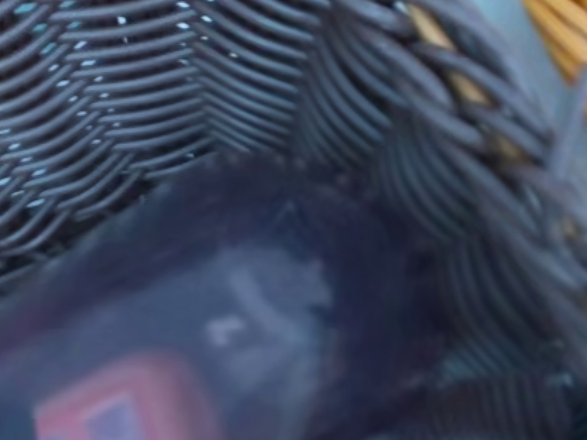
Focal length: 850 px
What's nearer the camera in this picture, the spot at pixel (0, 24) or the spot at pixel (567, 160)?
the spot at pixel (567, 160)

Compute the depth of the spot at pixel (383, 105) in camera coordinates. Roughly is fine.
14 cm

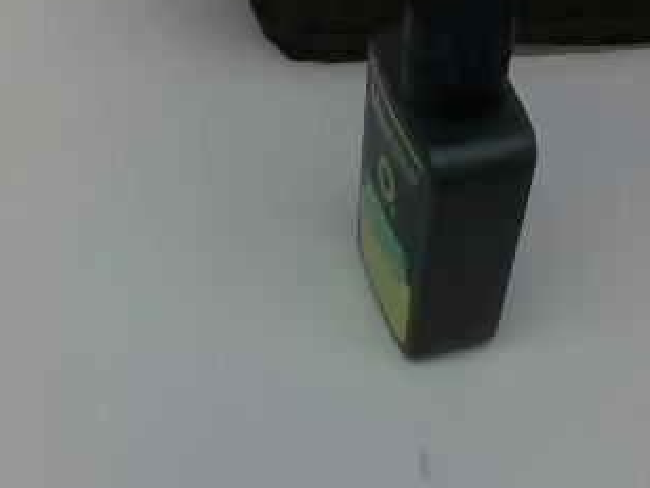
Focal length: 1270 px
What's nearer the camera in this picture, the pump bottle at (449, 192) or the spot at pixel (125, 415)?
the pump bottle at (449, 192)

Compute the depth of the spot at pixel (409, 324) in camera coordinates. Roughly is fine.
41 cm

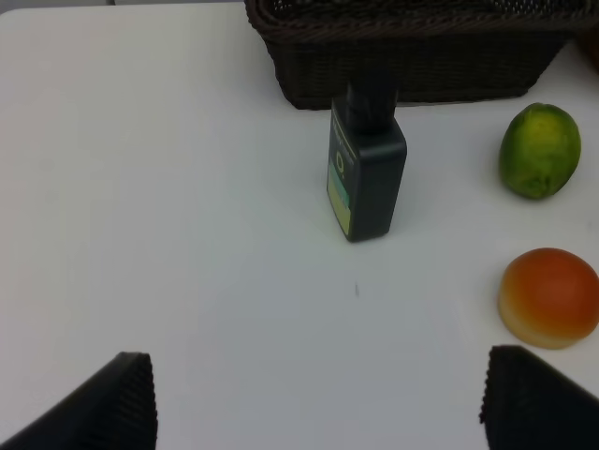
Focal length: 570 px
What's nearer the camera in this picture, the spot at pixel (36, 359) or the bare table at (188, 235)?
the spot at pixel (36, 359)

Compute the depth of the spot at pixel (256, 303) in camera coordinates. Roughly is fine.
40 cm

